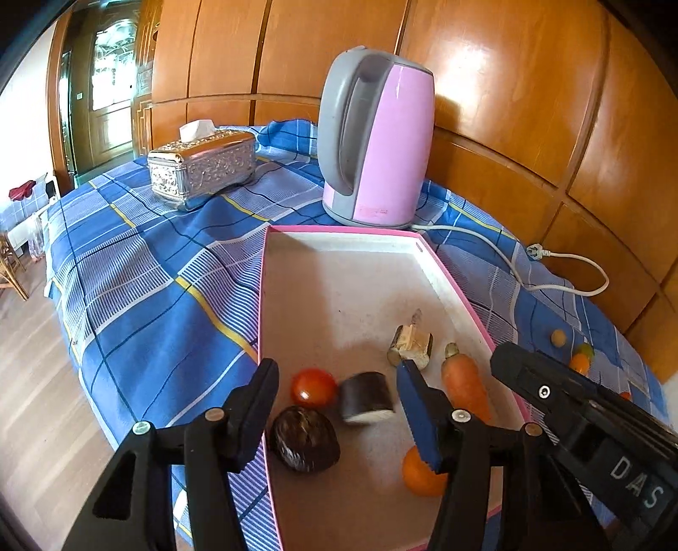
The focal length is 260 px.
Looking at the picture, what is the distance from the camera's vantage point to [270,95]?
0.517 meters

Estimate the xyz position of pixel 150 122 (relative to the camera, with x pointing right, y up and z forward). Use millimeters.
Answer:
(-894, 830, 797)

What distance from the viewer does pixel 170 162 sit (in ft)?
0.939

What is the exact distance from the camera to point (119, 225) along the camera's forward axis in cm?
28.8

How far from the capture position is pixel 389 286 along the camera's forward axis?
0.270 metres

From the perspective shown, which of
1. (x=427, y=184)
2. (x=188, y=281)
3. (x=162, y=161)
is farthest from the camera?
(x=427, y=184)

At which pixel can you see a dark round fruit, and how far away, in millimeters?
(304,439), 128 millimeters

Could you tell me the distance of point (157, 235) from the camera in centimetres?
28.4

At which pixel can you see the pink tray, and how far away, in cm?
(332, 304), 24.0 cm

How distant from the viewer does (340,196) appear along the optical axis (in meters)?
0.325

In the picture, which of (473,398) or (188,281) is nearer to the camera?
(473,398)

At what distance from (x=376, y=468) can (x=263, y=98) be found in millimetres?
781

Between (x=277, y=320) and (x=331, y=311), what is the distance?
5.0 cm

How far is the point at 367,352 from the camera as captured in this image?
207 mm

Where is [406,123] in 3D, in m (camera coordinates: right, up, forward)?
(0.083, 0.203, 0.251)

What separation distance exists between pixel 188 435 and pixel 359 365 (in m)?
0.150

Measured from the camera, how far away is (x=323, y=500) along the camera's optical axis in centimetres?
12.1

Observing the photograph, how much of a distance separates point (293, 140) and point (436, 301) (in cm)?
52.7

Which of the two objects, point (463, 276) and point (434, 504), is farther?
point (463, 276)
